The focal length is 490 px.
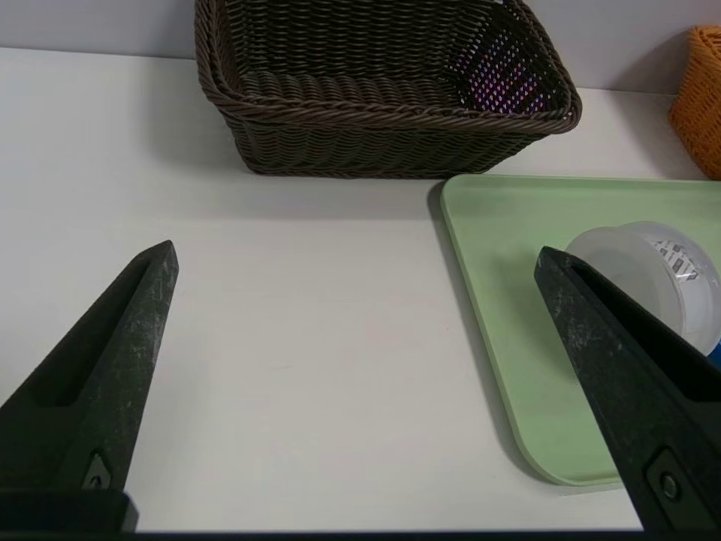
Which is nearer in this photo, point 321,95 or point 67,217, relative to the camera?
point 67,217

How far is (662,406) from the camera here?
0.272ft

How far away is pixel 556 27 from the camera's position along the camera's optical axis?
0.54 m

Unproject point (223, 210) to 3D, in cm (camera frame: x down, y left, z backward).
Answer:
(-4.9, 11.3, -38.8)

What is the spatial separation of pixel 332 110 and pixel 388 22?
20.2 centimetres

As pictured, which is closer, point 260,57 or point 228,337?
point 228,337

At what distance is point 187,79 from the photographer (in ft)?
1.54

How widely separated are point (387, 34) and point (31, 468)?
50.3cm

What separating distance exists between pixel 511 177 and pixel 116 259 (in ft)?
1.16

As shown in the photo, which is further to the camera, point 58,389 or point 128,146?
point 128,146

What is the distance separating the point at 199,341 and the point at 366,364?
0.381 feet

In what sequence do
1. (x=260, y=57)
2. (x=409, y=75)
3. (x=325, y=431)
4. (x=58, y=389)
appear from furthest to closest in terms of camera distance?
(x=409, y=75) > (x=260, y=57) > (x=325, y=431) > (x=58, y=389)

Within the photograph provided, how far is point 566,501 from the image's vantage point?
318 mm

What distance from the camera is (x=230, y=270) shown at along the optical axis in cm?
35.9

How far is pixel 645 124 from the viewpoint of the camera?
60.0 cm

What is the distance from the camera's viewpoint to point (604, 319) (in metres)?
0.10

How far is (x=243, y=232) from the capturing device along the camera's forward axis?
38.0cm

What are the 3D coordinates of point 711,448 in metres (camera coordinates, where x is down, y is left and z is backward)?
(0.025, -0.050, -0.073)

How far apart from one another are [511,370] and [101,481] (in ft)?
1.07

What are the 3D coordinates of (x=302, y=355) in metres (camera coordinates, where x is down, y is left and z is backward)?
(0.059, 0.041, -0.332)

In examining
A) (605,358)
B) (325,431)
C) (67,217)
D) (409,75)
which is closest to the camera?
(605,358)

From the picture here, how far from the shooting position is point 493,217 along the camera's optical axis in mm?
448

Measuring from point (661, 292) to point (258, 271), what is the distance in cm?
26.5
